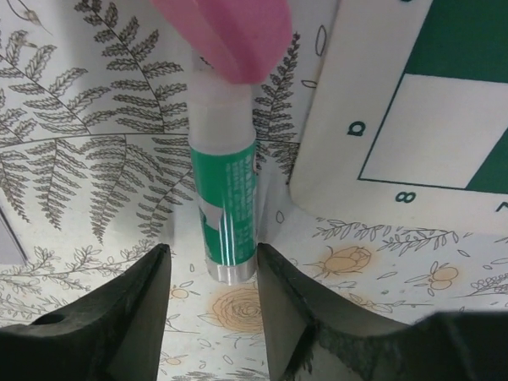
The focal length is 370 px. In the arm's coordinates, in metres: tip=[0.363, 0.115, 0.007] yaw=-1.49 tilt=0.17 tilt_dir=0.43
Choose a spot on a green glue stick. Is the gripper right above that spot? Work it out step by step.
Green glue stick: pixel (222, 134)
Spot straight below the gripper: (212, 251)
Gap right in the image ≈ 0.004 m
Gap up in the image ≈ 0.062 m
Image right, in the arm's axes = (cos(yaw), sin(yaw)) = (cos(-1.49), sin(-1.49)) = (0.081, -0.997)
Image up, in the arm's axes = (-sin(yaw), cos(yaw)) = (0.997, 0.081)
Move = gap right × image right + gap up × image up = 0.004 × (0.081, -0.997) + 0.062 × (0.997, 0.081) = (0.062, 0.001) m
New position = tip + move = (0.363, 0.115) + (0.062, 0.001) = (0.425, 0.116) m
Distance to move = √(0.062² + 0.001²) = 0.062 m
Lined up (within 0.02 m)? 0.062 ≥ 0.02, so no
